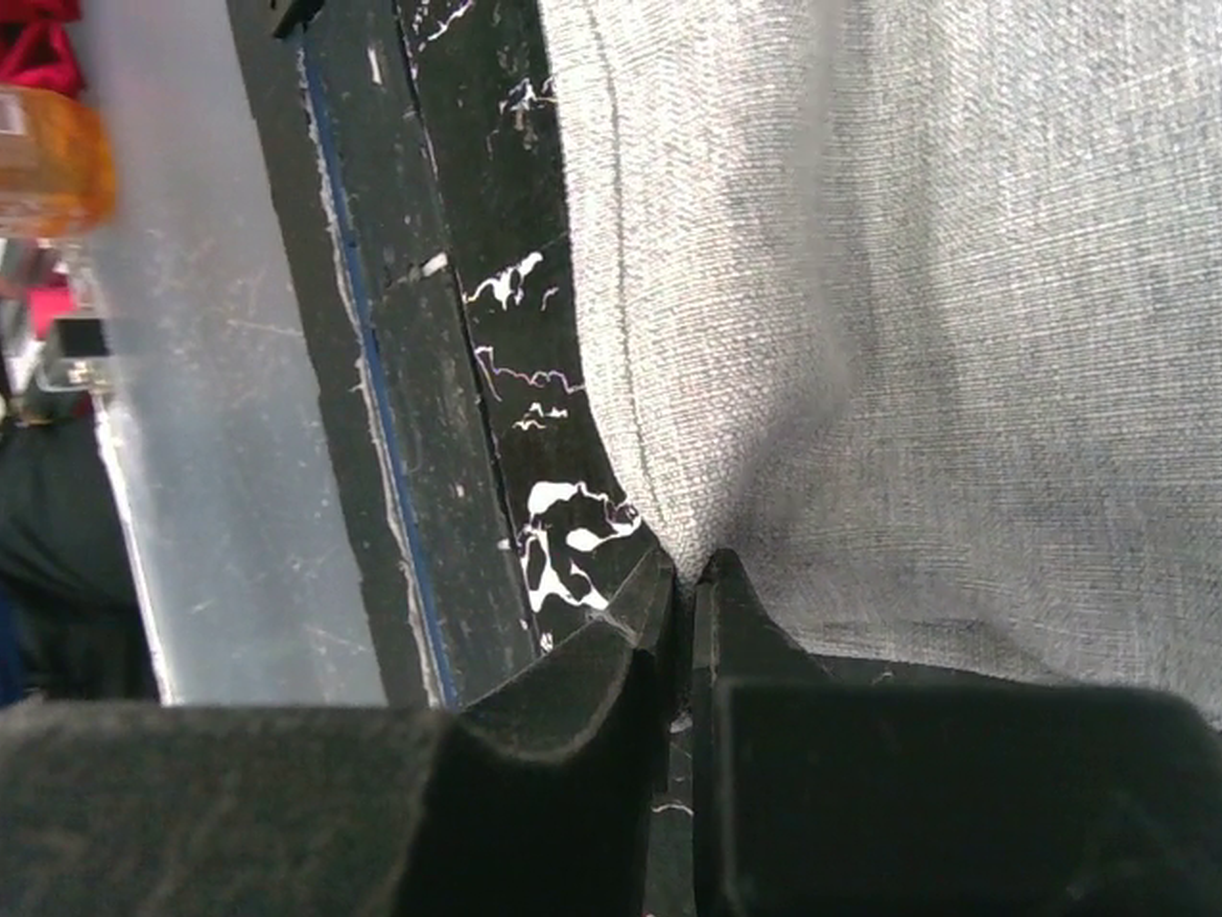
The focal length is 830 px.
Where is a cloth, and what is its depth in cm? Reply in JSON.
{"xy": [1059, 277], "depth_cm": 13.1}
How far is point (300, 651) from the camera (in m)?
0.420
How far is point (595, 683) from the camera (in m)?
0.084
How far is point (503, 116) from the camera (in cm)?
23.4
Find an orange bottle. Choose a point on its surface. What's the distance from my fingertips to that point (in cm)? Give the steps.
Where the fingertips would meet: at (686, 567), depth: about 14.9 cm
Orange bottle: at (14, 162), depth: about 49.4 cm
Ahead = object depth - fingertip depth = 49.4 - 14.9 = 34.5 cm
Right of the fingertips: about -42.2 cm
Down from the fingertips: about -20.2 cm
Distance = sqrt(ahead^2 + right^2 + down^2) = sqrt(34.5^2 + (-42.2)^2 + (-20.2)^2) = 58.1 cm
